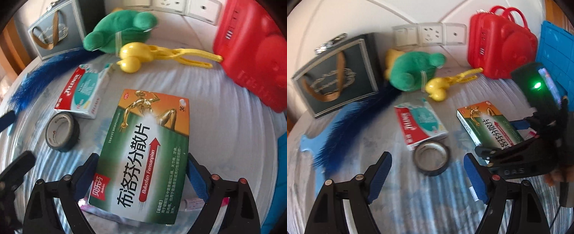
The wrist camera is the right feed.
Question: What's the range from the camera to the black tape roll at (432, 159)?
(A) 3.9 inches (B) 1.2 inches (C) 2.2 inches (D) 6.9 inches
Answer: (D)

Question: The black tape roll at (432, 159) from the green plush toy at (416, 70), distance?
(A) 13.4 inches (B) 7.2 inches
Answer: (B)

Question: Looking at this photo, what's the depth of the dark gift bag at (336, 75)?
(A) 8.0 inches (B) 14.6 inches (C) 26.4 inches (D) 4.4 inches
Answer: (A)

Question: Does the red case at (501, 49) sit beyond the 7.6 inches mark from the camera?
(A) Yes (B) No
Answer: (A)

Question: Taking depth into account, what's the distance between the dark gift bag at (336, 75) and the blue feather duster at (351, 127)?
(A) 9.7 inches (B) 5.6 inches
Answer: (B)

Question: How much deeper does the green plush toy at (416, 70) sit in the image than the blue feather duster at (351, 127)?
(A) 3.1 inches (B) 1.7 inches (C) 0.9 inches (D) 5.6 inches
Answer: (B)

